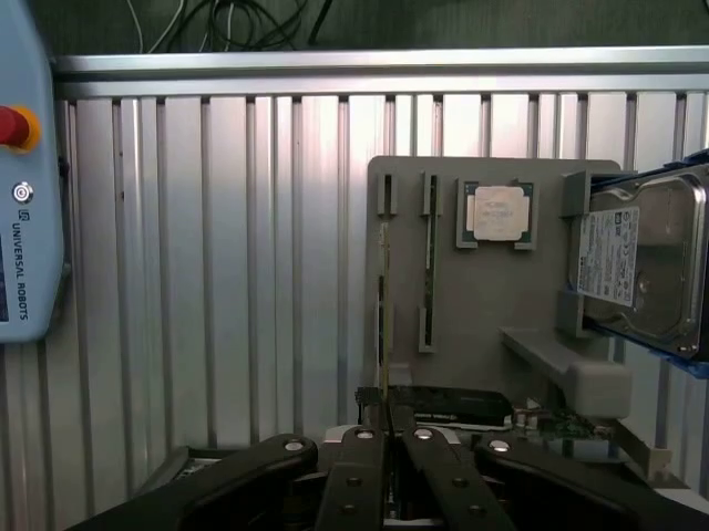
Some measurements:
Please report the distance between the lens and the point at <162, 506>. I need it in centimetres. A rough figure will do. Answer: 8 centimetres
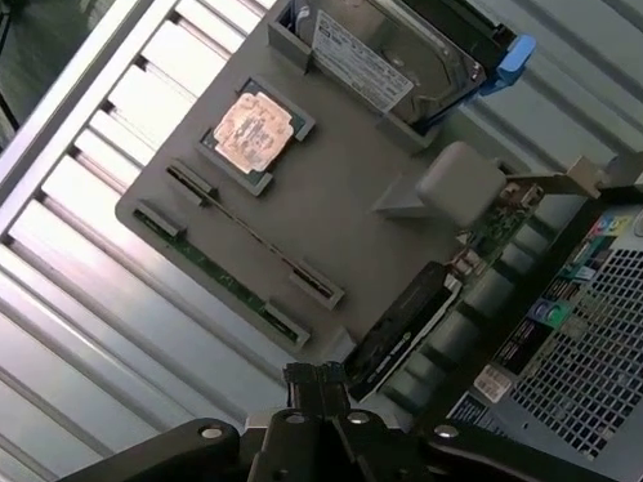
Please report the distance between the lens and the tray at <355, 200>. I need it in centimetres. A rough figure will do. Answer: 35 centimetres
